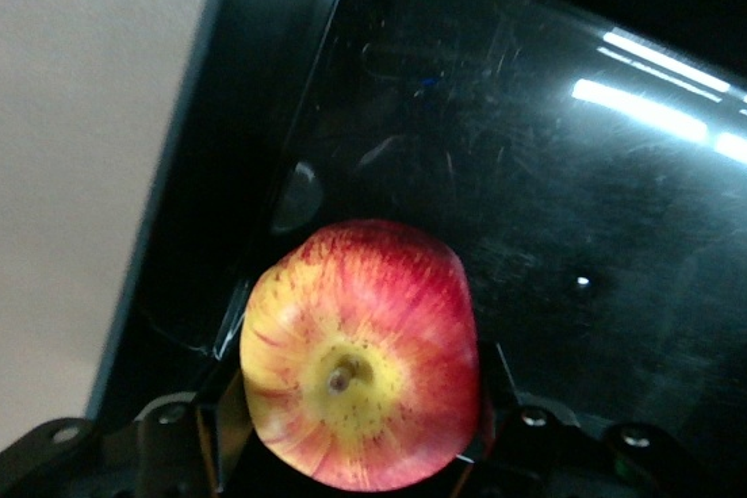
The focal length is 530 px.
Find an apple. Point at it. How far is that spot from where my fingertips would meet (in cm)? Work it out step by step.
Where the fingertips would meet: at (366, 382), depth ≈ 16.4 cm
Apple: at (357, 344), depth ≈ 13.0 cm
Ahead = object depth - fingertip depth = 13.0 - 16.4 = -3.4 cm
Right of the fingertips ≈ 0.0 cm
Down from the fingertips ≈ -2.3 cm
Distance = sqrt(ahead^2 + right^2 + down^2) = sqrt((-3.4)^2 + 0.0^2 + (-2.3)^2) = 4.1 cm
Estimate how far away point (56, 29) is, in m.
0.233
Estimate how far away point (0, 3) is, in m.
0.233
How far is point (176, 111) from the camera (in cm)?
13.4
